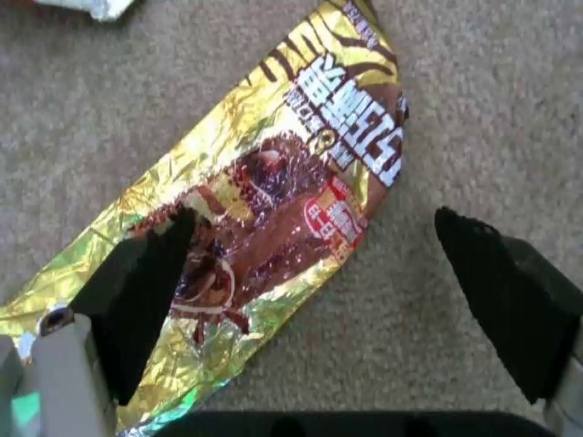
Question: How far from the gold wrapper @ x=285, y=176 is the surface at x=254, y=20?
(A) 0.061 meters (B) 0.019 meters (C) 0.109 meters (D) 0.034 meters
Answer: (A) 0.061 meters

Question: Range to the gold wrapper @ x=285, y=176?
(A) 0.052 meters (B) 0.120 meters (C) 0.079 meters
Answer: (B) 0.120 meters

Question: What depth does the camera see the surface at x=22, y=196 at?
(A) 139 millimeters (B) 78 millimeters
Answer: (A) 139 millimeters

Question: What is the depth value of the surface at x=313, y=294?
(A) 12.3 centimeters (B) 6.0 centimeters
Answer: (A) 12.3 centimeters

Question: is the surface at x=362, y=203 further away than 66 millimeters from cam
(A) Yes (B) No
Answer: (A) Yes

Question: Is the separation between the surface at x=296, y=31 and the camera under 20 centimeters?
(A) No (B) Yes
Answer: (B) Yes

